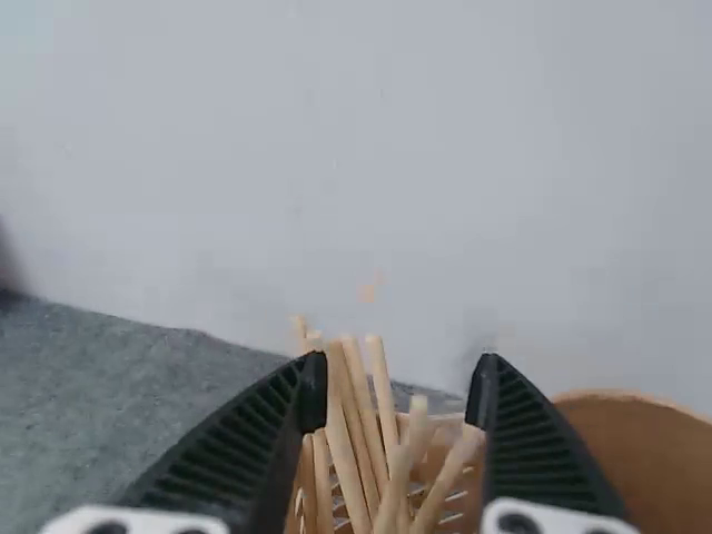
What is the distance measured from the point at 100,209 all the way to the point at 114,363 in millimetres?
127

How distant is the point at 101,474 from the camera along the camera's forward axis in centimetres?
33.3

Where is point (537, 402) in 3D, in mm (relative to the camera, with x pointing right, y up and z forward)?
(35, -27, 101)

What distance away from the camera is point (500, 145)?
0.290 metres

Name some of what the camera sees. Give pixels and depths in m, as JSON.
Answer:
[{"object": "pale wall", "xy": [357, 135], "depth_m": 0.311}]

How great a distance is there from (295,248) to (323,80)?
12.9cm

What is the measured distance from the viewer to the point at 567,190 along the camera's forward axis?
0.964ft

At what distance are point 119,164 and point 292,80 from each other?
0.164 meters

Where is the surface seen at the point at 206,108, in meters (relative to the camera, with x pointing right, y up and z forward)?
(-0.105, 0.105, 0.331)

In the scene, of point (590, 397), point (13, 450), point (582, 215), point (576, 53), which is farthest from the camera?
point (13, 450)

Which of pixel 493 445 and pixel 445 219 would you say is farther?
pixel 445 219

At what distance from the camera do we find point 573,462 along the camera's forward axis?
0.085 m

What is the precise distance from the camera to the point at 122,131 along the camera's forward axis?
0.361m

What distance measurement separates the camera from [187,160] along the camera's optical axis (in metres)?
0.359

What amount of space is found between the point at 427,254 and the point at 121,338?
28.1 centimetres

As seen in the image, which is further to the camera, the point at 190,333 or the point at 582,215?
the point at 190,333

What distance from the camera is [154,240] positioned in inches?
16.37

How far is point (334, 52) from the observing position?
28.7 cm
